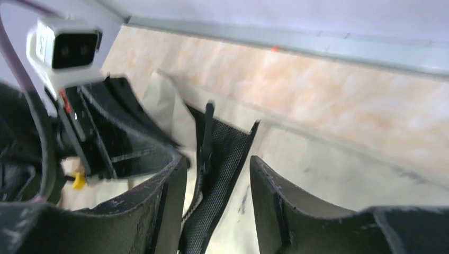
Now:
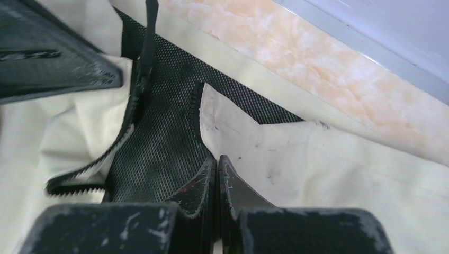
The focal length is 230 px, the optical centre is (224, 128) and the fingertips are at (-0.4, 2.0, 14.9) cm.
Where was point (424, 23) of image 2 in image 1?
out of view
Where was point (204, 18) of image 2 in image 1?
[246, 93]
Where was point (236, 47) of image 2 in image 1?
[274, 111]
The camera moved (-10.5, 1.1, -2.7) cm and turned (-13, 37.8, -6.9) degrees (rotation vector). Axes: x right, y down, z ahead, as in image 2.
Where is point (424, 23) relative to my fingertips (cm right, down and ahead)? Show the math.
Same point in image 1: out of view, so can't triangulate
Depth by eye ~ 20.8 cm
Right of the camera ~ 18.3 cm
Down from the camera ~ -9.7 cm
From the fingertips = (right, down, depth) - fingertips = (18.3, -9.7, 20.8) - (-0.4, 2.0, 14.9) = (18.7, -11.7, 5.9) cm
Would closing now pinch that exact spot? no
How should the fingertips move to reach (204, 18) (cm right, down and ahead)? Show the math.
Same point in image 1: (246, 93)
Lens distortion: small
Corrected for the turn = (246, 93) rotated by (13, -37.8, 6.9) degrees = (83, 16)
Shift in x = 83 - 204 = -121 px
Pixels from centre = 83 - 224 = -141 px
Depth = (focal length * move right - pixels from centre * move ahead) / shift = (230 * (-10.5) - (-141) * (-2.7)) / (-121) = (-2415 - 380.7) / (-121) = -2795.7 / (-121) = 23.1 cm
Right of the camera = (x - centre x) * depth / focal length = (204 - 224) * 23.1 / 230 = -2.0 cm
Down from the camera = (y - centre y) * depth / focal length = (18 - 128) * 23.1 / 230 = -11.0 cm
From the fingertips = (right, down, depth) - fingertips = (-2.0, -11.0, 23.1) - (-0.4, 2.0, 14.9) = (-1.6, -13.0, 8.2) cm
Would closing now pinch that exact spot? no
